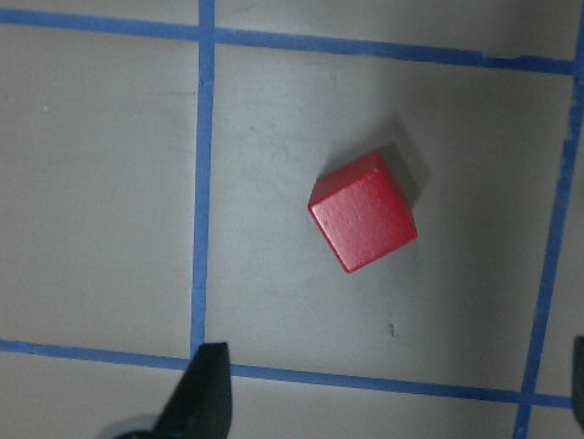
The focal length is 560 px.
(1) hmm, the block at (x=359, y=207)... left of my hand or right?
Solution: left
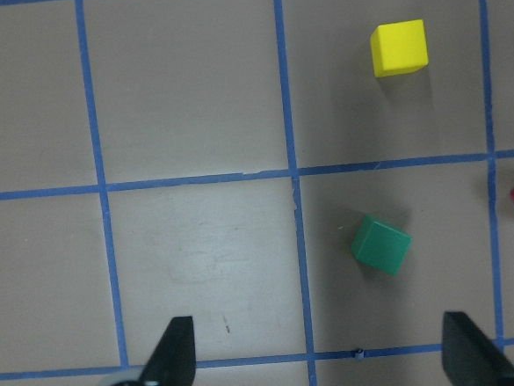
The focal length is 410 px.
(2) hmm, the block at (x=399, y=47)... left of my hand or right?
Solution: right
